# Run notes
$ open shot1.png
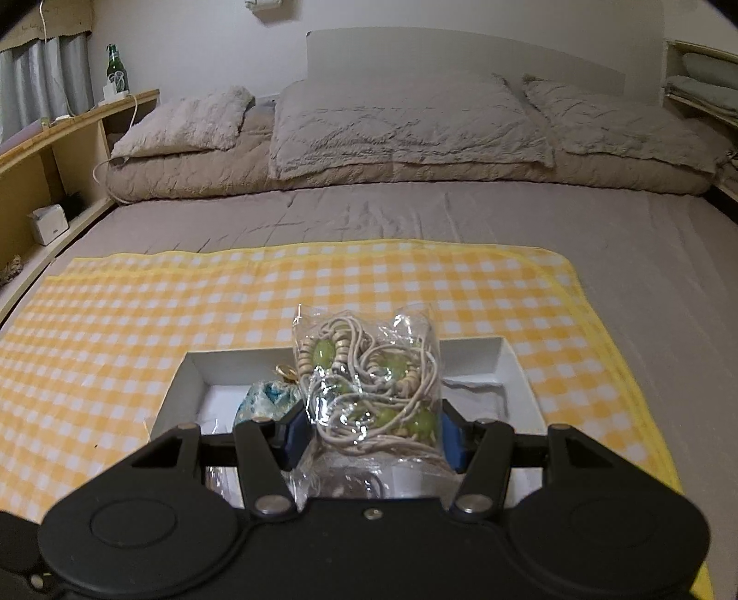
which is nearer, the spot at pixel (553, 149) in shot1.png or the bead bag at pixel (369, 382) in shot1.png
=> bead bag at pixel (369, 382) in shot1.png
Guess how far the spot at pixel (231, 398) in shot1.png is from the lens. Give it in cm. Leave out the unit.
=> 32.2
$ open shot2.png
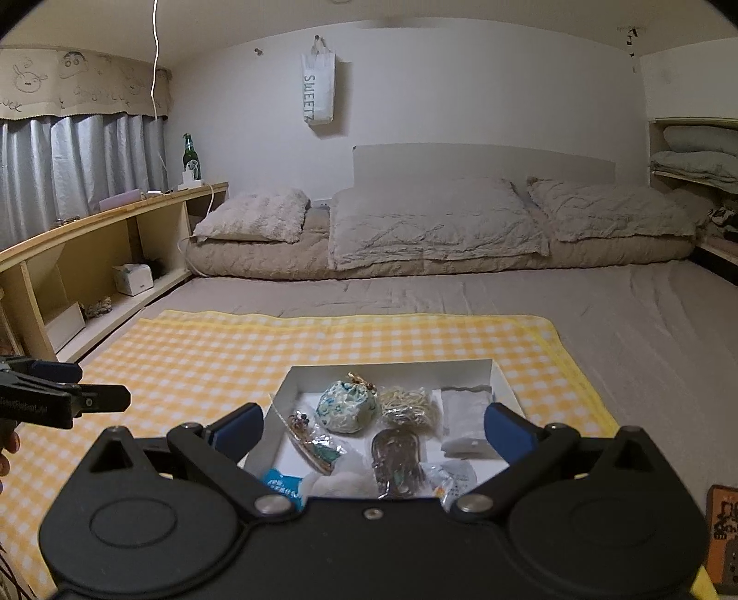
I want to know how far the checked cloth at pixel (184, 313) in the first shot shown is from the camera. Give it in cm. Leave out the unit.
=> 43.0
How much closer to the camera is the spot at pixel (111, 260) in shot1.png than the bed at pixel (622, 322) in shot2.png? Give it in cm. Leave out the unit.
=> 12.9
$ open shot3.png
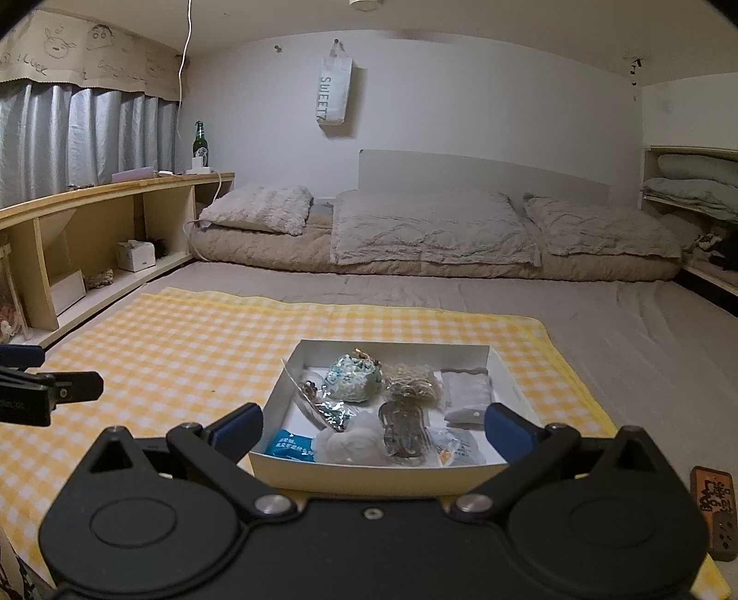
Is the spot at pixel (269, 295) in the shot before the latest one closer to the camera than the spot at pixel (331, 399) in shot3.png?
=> No.
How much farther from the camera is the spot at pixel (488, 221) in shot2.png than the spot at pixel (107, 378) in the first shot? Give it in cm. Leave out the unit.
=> 69.8
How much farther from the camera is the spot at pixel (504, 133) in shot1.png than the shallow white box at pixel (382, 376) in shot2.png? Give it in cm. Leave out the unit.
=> 19.3
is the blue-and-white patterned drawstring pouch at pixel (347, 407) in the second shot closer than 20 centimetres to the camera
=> No.
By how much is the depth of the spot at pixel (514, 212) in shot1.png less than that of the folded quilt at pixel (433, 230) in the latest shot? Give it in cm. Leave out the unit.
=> 47.5
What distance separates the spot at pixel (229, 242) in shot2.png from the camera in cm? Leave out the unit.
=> 108.0
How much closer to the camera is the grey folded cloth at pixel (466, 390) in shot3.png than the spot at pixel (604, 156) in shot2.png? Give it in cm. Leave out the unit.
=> 69.2
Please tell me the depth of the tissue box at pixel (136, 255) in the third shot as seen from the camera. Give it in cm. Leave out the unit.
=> 87.3
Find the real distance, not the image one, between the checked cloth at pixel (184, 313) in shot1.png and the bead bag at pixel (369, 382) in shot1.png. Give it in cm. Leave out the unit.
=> 40.1
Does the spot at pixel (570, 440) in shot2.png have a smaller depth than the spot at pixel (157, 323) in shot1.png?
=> Yes.
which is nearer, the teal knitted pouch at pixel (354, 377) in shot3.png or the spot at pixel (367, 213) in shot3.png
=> teal knitted pouch at pixel (354, 377) in shot3.png
